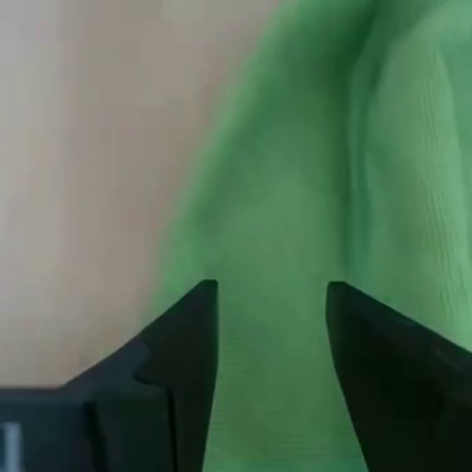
- TCP correction for the green towel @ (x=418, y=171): 5.3 cm right and 2.6 cm up
- estimated depth of the green towel: 14.0 cm
